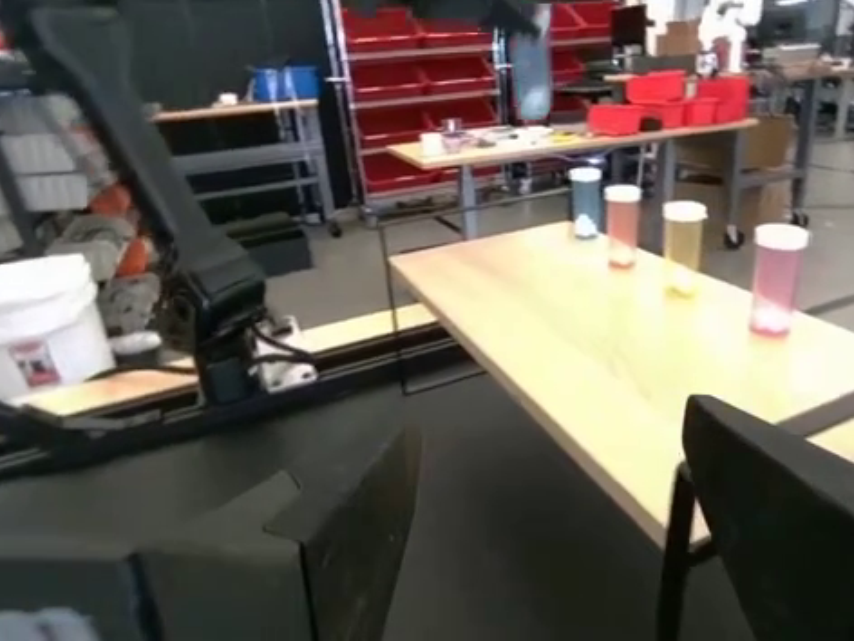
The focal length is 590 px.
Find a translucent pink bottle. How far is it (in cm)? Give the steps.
Location: (778, 239)
Endpoints: (777, 336), (782, 225)
Apparent size = √((782 − 777)² + (336 − 225)²) = 111 px
Physical size ≈ 6.6 cm
Distance from the camera = focal length × physical size / apparent size = 590 × 6.6 / 111 = 35.1 cm
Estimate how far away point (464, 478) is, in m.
0.47
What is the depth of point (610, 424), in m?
0.28
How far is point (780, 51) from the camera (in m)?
3.37
